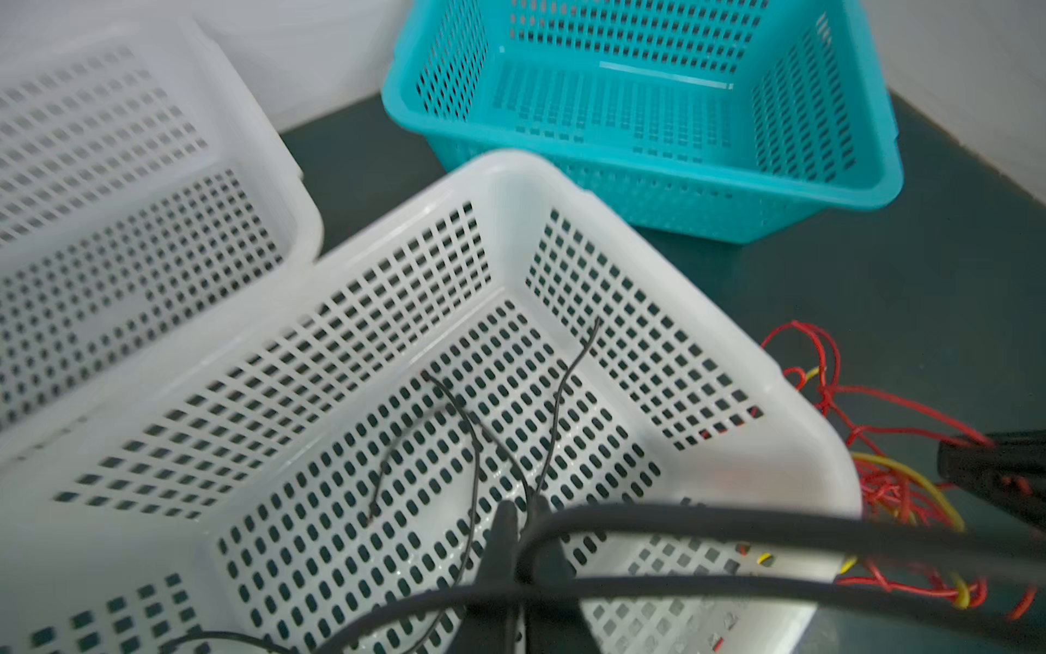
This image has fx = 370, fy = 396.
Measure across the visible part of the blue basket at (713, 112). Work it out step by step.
Real size ≈ 34.5 cm
Edge pixels: (396, 121), (894, 121)
Apparent size = 894 − 396 = 498 px
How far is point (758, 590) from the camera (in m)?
0.061
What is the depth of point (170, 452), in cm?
19.4
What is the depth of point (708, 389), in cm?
22.0
